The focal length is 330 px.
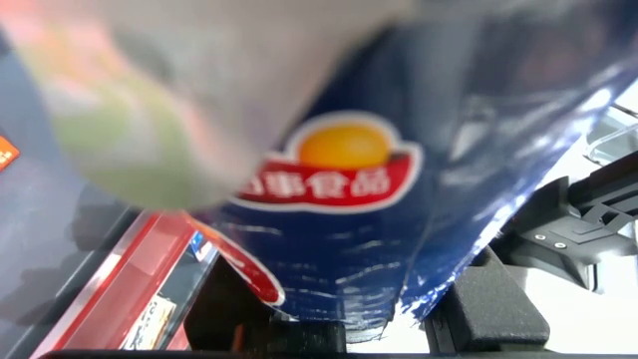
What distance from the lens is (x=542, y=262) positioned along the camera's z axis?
0.900ft

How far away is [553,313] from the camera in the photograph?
0.854ft

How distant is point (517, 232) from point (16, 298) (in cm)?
32.9

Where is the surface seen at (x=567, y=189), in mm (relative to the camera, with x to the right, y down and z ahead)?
(184, 4, 238)

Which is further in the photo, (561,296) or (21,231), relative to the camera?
(561,296)

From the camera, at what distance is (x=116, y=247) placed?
0.17m

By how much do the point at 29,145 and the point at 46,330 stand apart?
0.319 ft

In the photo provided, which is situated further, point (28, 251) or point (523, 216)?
point (523, 216)

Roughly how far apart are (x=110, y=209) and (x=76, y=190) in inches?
0.80

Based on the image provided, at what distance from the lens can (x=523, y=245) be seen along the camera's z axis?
0.904 feet

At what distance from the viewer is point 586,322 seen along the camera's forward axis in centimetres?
26.0

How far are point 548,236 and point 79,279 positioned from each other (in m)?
0.32

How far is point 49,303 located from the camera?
148 mm

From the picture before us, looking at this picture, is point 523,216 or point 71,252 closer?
point 71,252

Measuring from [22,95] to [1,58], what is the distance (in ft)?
0.09

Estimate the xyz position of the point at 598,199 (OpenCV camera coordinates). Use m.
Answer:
(0.190, 0.011, 0.219)

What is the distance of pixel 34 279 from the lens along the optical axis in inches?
5.91

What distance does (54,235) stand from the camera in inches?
6.29

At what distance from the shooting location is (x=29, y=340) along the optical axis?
5.56 inches

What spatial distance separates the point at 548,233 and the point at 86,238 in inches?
12.35

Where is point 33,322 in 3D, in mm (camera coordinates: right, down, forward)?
(-128, 62, 144)
